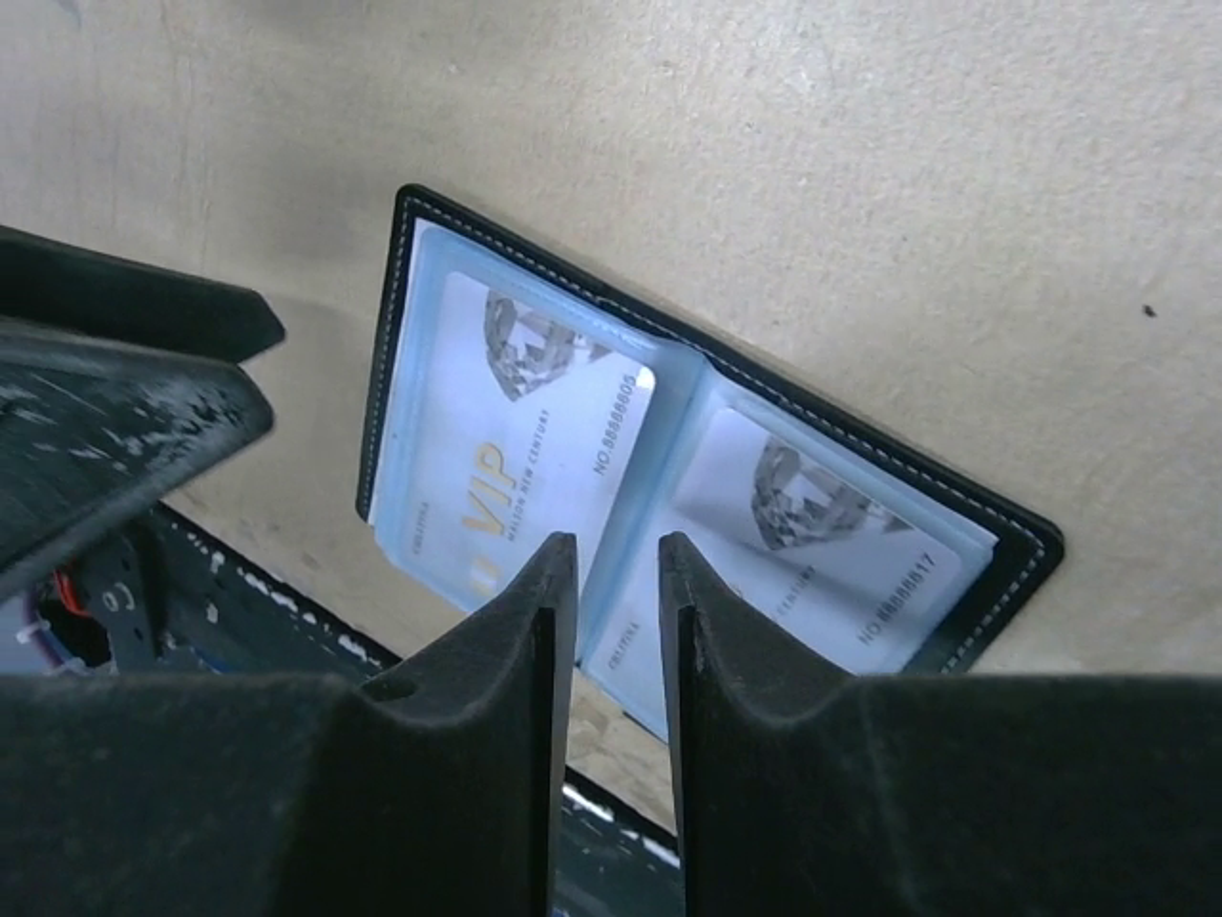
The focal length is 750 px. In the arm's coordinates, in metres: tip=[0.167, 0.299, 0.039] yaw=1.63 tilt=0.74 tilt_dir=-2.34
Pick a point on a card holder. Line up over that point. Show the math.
Card holder: at (673, 425)
Where the gripper would land: (660, 516)
Gap right in the image ≈ 0.002 m
Gap up in the image ≈ 0.021 m
Image right, in the arm's axes = (cos(yaw), sin(yaw)) = (cos(1.63), sin(1.63)) = (-0.059, 0.998)
Image up, in the arm's axes = (-sin(yaw), cos(yaw)) = (-0.998, -0.059)
Move = gap right × image right + gap up × image up = 0.002 × (-0.059, 0.998) + 0.021 × (-0.998, -0.059) = (-0.021, 0.001) m
New position = tip + move = (0.167, 0.299) + (-0.021, 0.001) = (0.146, 0.300) m
Distance to move = √((-0.021)² + 0.001²) = 0.021 m
Already lined up (within 0.02 m)? 0.021 ≥ 0.02, so no
